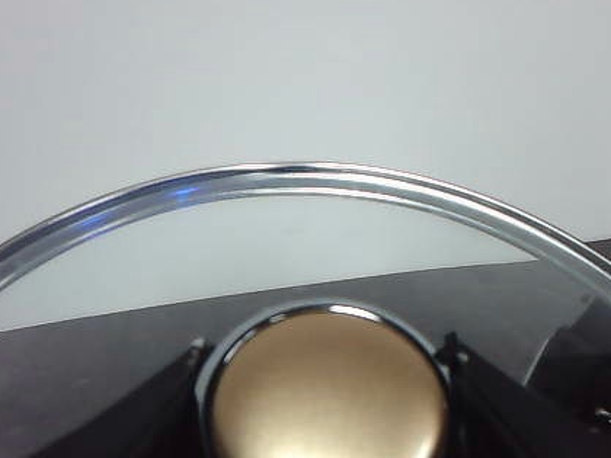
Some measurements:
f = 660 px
For the log: distance between the surface at (365, 351) and the lid @ (288, 188)? Answer in a sentence. -> The 3D distance between the surface at (365, 351) and the lid @ (288, 188) comes to 136 mm.
I need to know which is nearer the camera, the lid @ (288, 188) or the surface at (255, 125). Answer in a sentence. -> Of the lid @ (288, 188) and the surface at (255, 125), the shallower in depth is the lid @ (288, 188).
Looking at this photo, would you say the surface at (296, 35) is nearer to the camera than the surface at (300, 335)? Reply YES or NO. -> NO
Tell me the distance from the viewpoint to the surface at (517, 237). Answer in a sentence. -> The distance between the lens and the surface at (517, 237) is 224 mm.
What's the distance from my viewpoint to the surface at (428, 390)? Answer in a sentence. -> The range from the camera to the surface at (428, 390) is 101 mm.
What's the depth to the surface at (374, 192)? Answer in a sentence. -> The z-distance from the camera to the surface at (374, 192) is 239 mm.
How far is the surface at (255, 125) from the surface at (296, 35)? Answer in a sentence. -> The surface at (255, 125) and the surface at (296, 35) are 121 mm apart.
What's the camera's distance to the surface at (365, 351)? Answer in a sentence. -> The picture puts the surface at (365, 351) at a depth of 106 mm.
